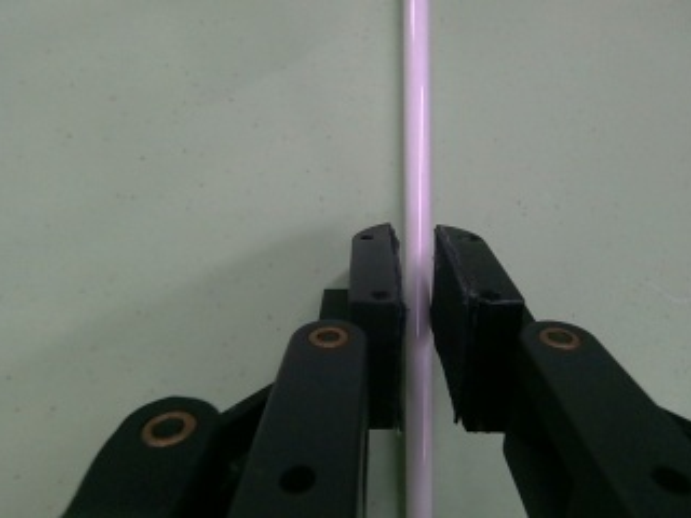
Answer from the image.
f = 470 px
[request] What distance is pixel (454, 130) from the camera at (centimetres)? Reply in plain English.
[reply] Depth: 13.1 centimeters.
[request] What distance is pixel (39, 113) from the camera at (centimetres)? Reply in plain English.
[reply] Depth: 9.9 centimeters.
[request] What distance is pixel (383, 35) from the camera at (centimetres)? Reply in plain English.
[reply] Depth: 13.1 centimeters.
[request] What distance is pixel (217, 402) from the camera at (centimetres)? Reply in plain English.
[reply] Depth: 9.5 centimeters.
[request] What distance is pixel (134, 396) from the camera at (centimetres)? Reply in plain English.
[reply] Depth: 9.1 centimeters.
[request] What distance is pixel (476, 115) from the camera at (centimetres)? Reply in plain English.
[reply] Depth: 13.4 centimeters.
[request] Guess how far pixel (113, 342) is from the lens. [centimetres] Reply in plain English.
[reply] I'd estimate 9.3 centimeters.
